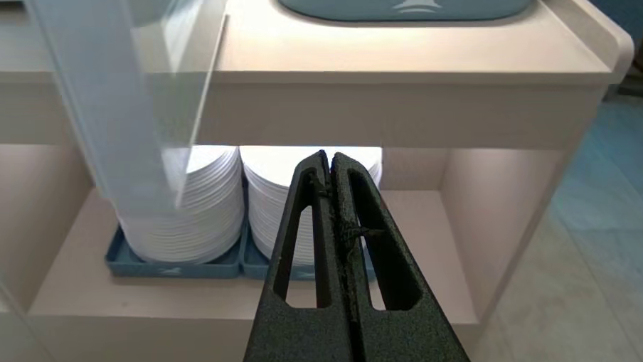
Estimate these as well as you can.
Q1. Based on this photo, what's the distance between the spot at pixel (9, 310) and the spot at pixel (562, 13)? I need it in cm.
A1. 99.5 cm

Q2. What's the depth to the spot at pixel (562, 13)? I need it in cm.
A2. 58.6 cm

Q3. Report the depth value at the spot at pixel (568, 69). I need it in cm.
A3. 49.9 cm

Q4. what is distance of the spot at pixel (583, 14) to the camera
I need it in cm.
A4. 54.4 cm

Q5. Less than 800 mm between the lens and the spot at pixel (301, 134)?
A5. yes

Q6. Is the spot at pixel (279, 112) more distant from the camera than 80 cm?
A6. no

